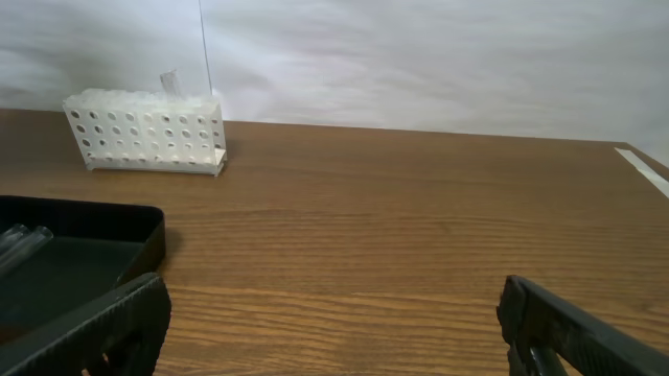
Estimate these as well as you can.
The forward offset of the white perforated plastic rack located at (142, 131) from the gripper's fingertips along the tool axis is 34.1 centimeters.
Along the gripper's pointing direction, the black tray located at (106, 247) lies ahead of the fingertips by 19.4 centimeters.
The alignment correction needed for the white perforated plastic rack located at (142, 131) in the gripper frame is 25.0 centimeters left and 6.5 centimeters down.
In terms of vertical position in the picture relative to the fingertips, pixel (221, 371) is further down.
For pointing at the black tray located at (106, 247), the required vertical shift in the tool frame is down.
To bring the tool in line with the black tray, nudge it left.
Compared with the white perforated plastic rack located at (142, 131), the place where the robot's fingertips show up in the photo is lower.
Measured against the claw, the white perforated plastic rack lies left.
